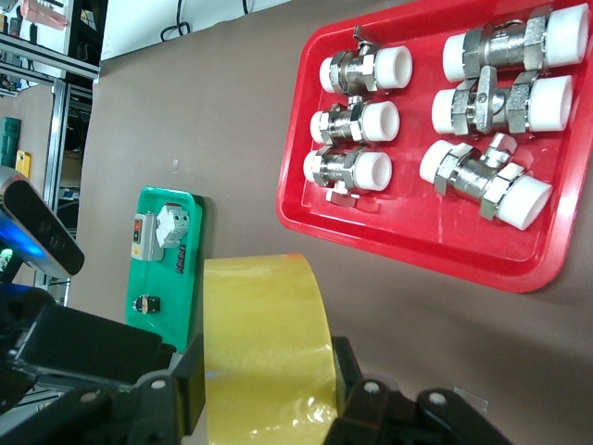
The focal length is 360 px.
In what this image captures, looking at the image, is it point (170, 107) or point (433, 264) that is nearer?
point (433, 264)

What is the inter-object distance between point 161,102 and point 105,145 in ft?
1.288

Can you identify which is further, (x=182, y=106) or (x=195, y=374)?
(x=182, y=106)

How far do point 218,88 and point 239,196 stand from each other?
226mm

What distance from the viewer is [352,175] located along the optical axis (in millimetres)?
389

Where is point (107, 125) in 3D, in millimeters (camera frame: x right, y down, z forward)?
(-594, -306, 1108)

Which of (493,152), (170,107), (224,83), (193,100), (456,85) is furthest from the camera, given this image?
(170,107)

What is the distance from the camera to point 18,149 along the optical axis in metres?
2.292

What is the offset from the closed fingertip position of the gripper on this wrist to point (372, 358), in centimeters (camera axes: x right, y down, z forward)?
(9.6, 9.4, 24.7)

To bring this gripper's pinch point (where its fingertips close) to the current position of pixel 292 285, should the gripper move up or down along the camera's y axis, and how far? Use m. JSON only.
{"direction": "up", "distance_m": 0.032}

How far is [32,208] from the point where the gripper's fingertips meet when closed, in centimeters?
16.9

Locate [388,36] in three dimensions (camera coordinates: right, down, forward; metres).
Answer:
(0.103, -0.214, 0.406)

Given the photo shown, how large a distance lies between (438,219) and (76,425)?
13.36 inches

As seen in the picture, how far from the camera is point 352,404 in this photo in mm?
106

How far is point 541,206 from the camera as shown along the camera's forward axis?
0.947ft

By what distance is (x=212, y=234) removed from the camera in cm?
65.7

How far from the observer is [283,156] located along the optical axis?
1.632ft

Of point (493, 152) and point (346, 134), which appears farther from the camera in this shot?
point (346, 134)

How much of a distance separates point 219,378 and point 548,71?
33.3 centimetres

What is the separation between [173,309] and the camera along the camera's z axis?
739 mm

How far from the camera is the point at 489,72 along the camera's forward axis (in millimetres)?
280

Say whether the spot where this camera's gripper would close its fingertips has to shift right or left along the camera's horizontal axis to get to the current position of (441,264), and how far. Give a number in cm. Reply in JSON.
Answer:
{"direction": "right", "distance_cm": 14.6}

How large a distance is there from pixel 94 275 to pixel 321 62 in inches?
39.08

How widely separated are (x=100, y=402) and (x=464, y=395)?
0.336 m

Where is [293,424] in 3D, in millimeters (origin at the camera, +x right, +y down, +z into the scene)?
(-2, 79, 140)

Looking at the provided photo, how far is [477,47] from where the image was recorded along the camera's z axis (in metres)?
0.303

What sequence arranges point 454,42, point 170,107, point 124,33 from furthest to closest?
1. point 124,33
2. point 170,107
3. point 454,42
